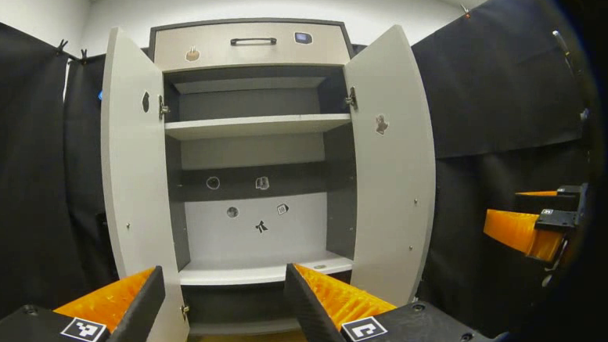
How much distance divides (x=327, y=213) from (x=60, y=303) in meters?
1.103

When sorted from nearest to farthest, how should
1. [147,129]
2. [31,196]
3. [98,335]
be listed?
[98,335]
[147,129]
[31,196]

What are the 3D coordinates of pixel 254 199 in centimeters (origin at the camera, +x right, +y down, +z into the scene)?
(-14.3, 9.5, 72.4)

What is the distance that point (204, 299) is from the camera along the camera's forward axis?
541 mm

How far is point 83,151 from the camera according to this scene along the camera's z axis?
68.6cm

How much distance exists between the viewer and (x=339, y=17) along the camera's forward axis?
1.300 meters

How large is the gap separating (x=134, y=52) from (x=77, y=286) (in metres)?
1.076

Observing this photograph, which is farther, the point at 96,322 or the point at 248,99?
the point at 248,99

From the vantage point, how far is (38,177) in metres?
0.512

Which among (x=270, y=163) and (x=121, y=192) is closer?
(x=121, y=192)

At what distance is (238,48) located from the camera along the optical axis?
0.462 m

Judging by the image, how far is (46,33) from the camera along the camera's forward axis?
2.035 ft

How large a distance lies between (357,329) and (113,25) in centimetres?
186.7

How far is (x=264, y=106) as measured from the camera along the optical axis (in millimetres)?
721

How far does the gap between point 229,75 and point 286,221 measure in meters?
0.495

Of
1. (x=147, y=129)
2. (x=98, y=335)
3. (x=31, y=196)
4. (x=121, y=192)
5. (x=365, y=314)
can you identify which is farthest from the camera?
(x=31, y=196)

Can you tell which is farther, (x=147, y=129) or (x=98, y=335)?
(x=147, y=129)

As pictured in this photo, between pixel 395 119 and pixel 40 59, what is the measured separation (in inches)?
46.87

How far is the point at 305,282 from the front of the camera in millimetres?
130

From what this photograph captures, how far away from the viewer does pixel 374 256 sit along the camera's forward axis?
45.4 cm

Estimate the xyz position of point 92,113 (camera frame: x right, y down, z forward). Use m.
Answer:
(-0.822, -0.267, 0.709)

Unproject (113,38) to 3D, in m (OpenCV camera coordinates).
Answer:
(-0.247, -0.214, 0.225)

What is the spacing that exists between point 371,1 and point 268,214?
1.733 meters
